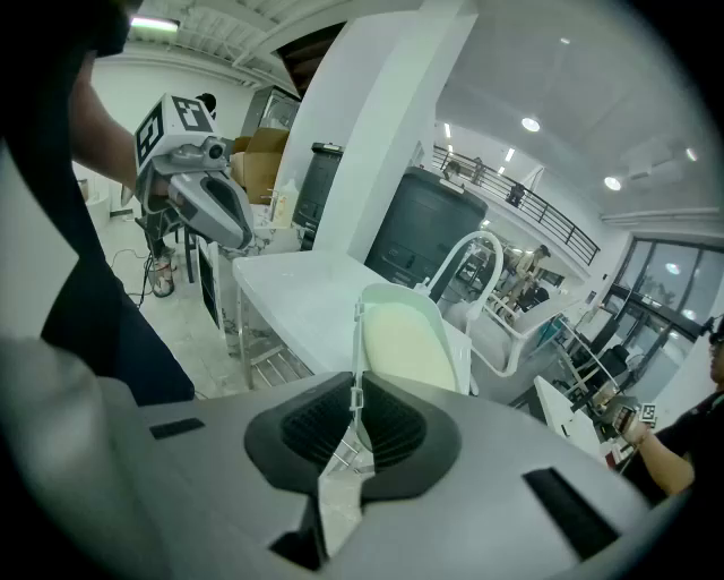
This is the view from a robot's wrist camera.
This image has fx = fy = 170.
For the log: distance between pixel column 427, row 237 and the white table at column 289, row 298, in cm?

Best guess: 79.0 centimeters.

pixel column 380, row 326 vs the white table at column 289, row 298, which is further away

The white table at column 289, row 298, it's more distant.

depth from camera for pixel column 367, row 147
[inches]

Around 23.4 inches.

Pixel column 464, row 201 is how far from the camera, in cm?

74.7 centimeters or so.

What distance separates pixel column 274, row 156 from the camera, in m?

It's about 1.149 meters away.

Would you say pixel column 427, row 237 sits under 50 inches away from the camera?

Yes

